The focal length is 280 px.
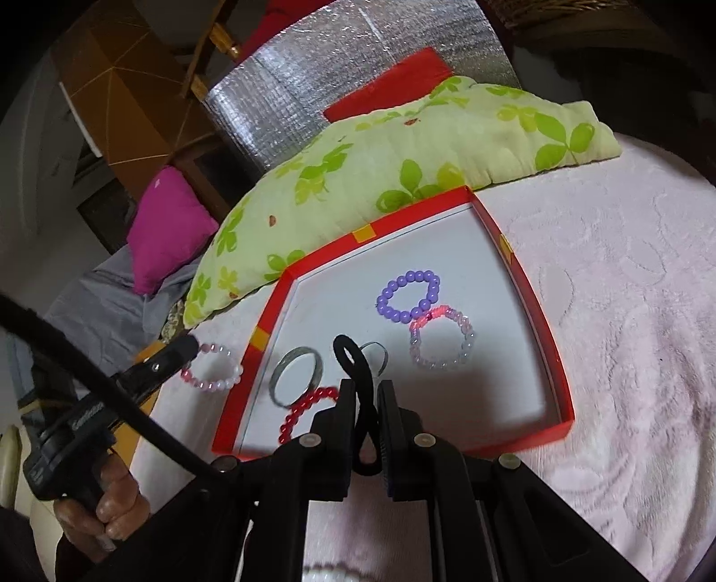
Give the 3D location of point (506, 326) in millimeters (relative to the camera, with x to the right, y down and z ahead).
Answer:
(98, 8, 168)

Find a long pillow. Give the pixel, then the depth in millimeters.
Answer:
(402,156), 302 millimeters

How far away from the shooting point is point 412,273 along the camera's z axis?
0.243 m

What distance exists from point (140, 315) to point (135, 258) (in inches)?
9.23

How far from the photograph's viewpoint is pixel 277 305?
0.343 meters

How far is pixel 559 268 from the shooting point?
17.6cm

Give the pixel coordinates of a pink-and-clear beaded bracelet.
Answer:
(210, 370)

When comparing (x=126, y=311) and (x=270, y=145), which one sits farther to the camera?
(x=270, y=145)

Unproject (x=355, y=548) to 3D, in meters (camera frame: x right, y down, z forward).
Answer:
(-0.004, 0.139, 0.120)

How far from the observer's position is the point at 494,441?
0.127 meters

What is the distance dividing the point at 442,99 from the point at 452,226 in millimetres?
243

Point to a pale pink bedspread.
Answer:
(627, 313)

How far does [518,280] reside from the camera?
0.561 ft

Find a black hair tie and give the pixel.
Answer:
(353, 371)

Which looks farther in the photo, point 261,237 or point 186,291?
point 186,291

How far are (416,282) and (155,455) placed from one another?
0.467 metres

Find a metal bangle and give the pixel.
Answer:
(296,375)

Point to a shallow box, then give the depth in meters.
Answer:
[528,295], 0.153 meters

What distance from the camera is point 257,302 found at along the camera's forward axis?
44.0cm

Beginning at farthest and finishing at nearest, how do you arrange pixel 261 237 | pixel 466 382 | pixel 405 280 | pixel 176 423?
pixel 261 237
pixel 176 423
pixel 405 280
pixel 466 382

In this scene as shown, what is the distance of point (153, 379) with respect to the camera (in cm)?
14.1

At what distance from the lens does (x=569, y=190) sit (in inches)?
8.80

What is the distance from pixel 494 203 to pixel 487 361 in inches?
8.31
